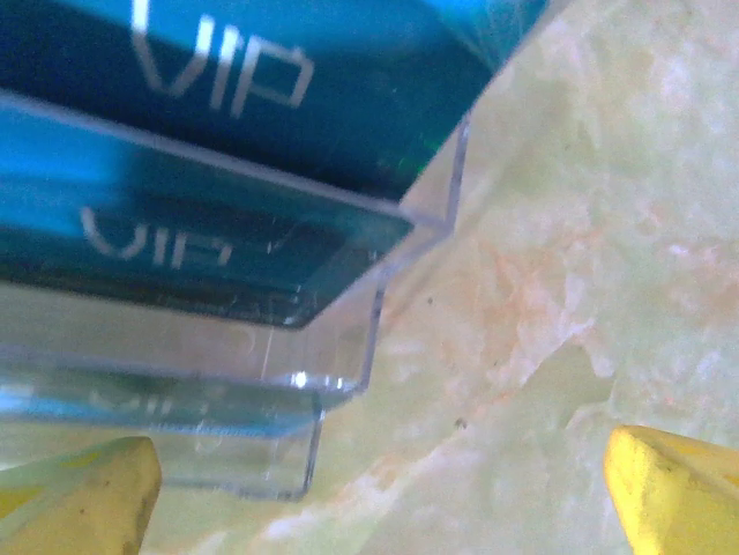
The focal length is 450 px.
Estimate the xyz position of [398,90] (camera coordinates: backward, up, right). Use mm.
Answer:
(-57, 24, 3)

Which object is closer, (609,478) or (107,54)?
(107,54)

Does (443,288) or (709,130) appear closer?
(443,288)

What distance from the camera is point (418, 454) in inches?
5.58

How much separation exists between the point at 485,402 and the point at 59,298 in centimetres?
12.9

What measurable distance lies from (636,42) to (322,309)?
0.22 metres

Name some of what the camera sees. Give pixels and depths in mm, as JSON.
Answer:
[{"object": "cards", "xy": [219, 237], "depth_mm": 66}]

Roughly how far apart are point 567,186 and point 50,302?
18.1cm

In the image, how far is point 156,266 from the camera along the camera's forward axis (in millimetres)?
74

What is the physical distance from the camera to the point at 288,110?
0.193 ft

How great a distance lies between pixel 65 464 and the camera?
0.257 feet

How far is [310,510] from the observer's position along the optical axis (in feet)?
0.41

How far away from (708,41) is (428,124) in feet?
0.91

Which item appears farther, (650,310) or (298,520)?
(650,310)

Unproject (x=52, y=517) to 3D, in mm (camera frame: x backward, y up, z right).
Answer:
(-66, -35, -47)

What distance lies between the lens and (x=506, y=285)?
0.17 metres

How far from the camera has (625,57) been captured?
212 mm

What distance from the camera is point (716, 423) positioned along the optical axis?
0.21 metres
